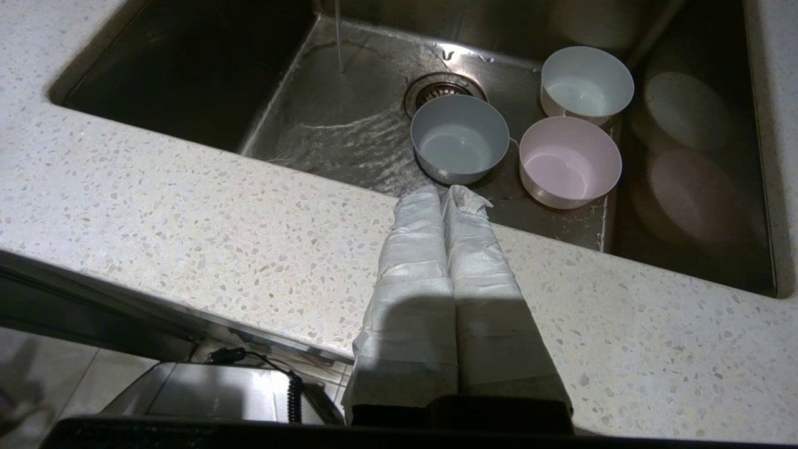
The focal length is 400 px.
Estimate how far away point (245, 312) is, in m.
0.22
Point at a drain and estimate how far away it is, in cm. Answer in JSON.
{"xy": [436, 85], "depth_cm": 58.9}
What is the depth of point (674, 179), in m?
0.40
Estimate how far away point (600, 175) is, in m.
0.51
